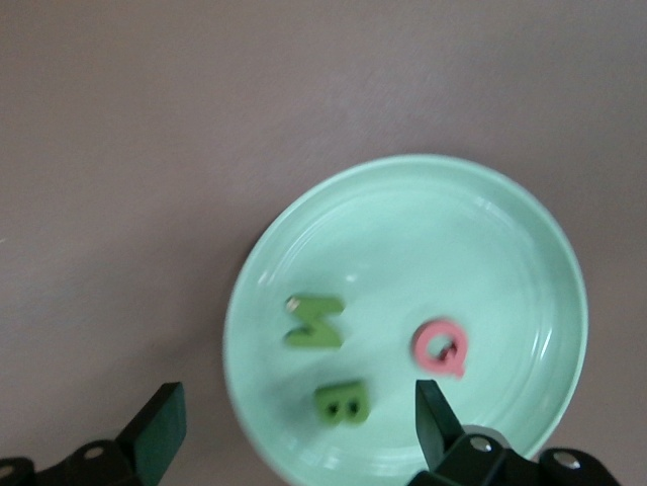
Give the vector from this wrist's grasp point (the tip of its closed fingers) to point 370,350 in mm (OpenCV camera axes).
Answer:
(37, 3, 69)

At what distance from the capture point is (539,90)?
0.732 ft

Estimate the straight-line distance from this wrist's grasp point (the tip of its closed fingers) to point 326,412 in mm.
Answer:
74

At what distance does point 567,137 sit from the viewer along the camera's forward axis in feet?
0.749

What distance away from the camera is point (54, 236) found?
0.211 m

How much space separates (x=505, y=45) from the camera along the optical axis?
218mm

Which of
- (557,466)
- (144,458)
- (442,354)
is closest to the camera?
(557,466)

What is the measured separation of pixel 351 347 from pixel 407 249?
0.218 ft

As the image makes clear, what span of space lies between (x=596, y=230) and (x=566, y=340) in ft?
0.233

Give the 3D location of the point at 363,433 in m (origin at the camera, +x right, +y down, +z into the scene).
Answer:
(0.023, 0.115, 0.237)

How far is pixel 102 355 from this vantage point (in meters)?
0.221

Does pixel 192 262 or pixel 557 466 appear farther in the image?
pixel 192 262

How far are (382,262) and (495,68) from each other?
0.127 m

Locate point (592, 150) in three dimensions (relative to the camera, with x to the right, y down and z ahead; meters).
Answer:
(0.159, -0.056, 0.230)

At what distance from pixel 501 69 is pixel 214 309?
21.3 cm

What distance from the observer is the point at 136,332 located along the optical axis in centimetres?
22.1

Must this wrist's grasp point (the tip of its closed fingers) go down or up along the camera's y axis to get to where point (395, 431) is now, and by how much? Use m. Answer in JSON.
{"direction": "down", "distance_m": 0.055}

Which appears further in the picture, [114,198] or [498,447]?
[114,198]

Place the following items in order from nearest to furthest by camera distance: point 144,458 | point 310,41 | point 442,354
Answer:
point 144,458 < point 310,41 < point 442,354

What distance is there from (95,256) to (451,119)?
21.3 centimetres

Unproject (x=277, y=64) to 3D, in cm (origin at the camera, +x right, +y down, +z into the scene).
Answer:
(-2.6, -9.7, 21.0)

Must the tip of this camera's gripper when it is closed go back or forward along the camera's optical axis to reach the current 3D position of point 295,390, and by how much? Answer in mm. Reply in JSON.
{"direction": "forward", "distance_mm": 65}

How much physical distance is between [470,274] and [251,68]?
0.170 meters

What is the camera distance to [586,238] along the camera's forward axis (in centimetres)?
23.7

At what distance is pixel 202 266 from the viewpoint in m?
0.220

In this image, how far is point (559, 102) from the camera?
0.739 feet
